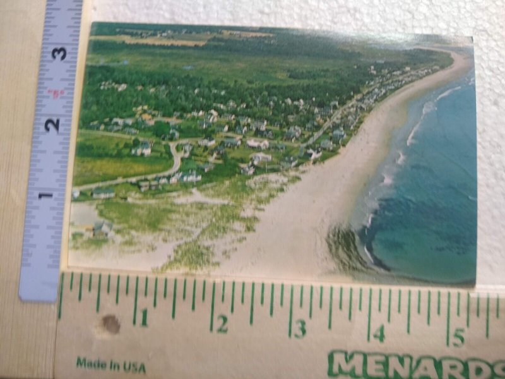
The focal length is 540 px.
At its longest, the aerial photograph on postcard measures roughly 13.5 centimetres.
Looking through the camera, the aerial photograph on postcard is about 18.2 centimetres away.
